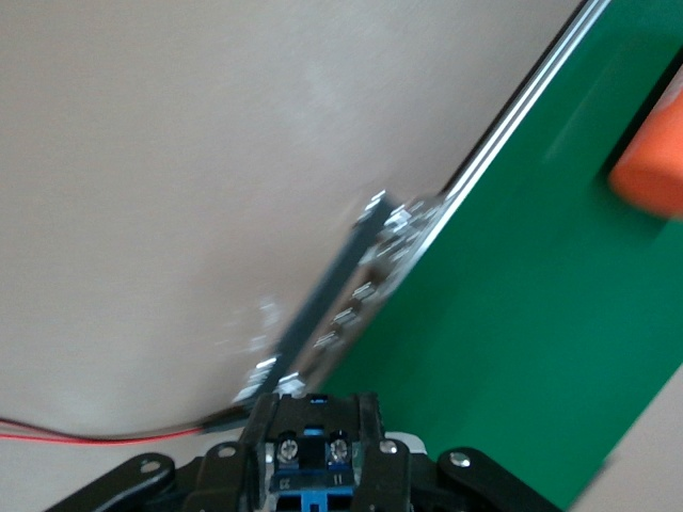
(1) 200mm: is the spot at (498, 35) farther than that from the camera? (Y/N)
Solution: Y
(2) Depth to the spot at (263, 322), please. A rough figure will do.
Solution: Around 255mm
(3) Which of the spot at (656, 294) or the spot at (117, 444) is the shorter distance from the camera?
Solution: The spot at (656, 294)
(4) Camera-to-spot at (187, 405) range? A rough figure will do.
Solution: Around 256mm
